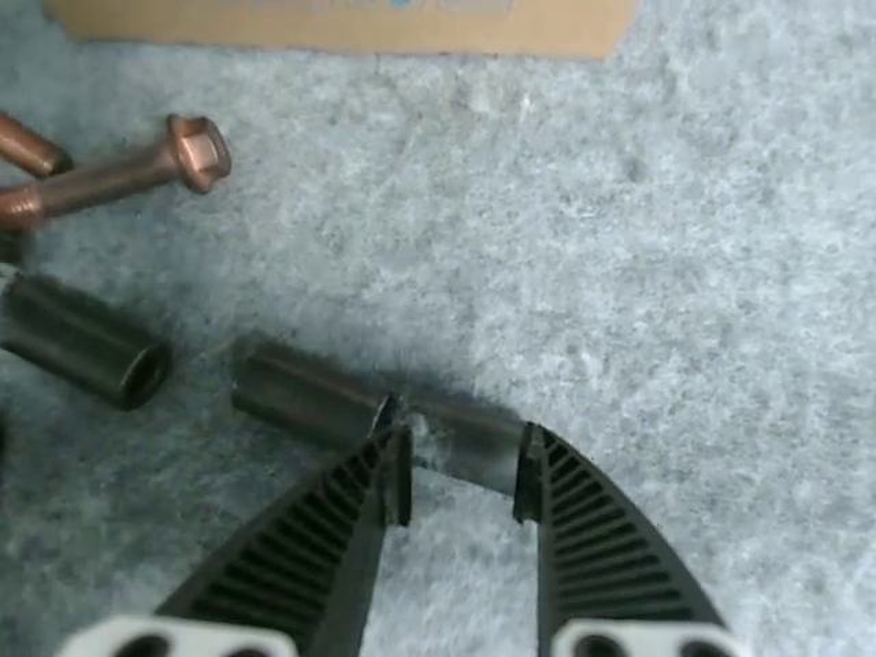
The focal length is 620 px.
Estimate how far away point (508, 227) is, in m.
0.17
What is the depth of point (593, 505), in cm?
10.2
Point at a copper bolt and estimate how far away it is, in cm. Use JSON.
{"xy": [25, 149], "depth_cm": 15.9}
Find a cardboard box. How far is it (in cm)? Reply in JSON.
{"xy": [549, 28], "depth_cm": 16.7}
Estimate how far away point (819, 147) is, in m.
0.18
